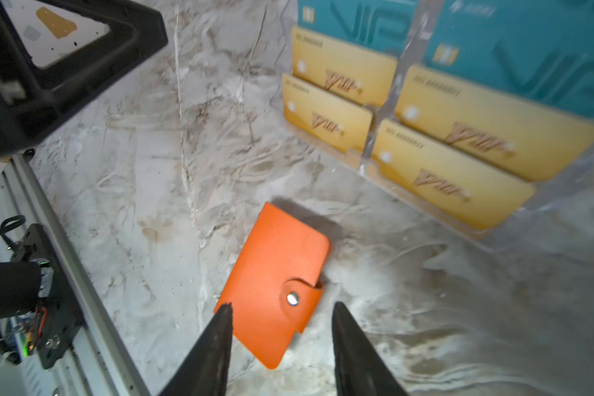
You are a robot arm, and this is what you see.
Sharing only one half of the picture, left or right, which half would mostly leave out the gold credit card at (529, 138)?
Left
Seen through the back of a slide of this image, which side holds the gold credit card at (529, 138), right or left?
Left
